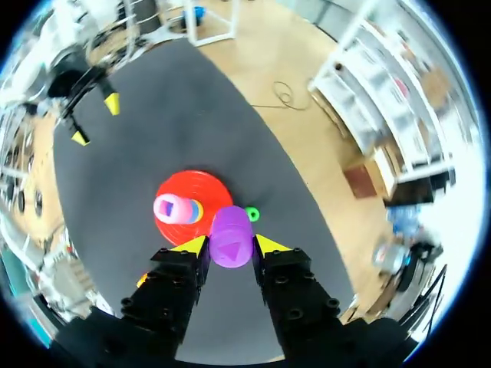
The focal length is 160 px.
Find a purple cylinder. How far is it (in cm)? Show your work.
Position in the image: (231, 245)
Opposite edges: (209, 237), (252, 237)
Size in the image = 252 - 209 = 43 px
True size: about 3.0 cm
Distance = focal length * true size / size in the image = 160 * 3.0 / 43 = 11.2 cm
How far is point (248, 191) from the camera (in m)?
0.352
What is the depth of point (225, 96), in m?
0.379
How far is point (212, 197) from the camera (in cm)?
32.3
